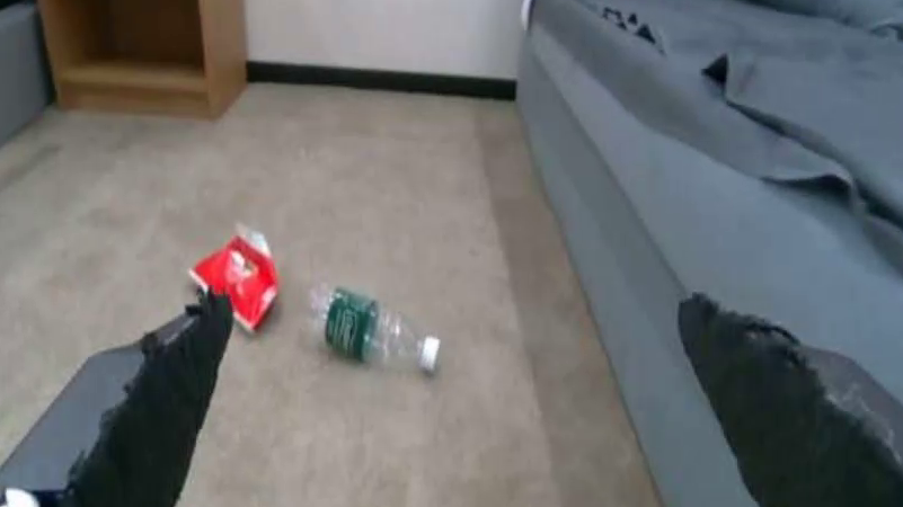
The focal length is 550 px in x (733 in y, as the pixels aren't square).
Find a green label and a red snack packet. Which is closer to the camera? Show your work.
Green label: at (351, 319), depth ≈ 70.2 cm
Red snack packet: at (238, 270), depth ≈ 78.9 cm
Comparison: 70.2 < 78.9
Answer: green label
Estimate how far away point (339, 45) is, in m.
1.612
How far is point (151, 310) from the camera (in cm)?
78.4
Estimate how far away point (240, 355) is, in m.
0.722
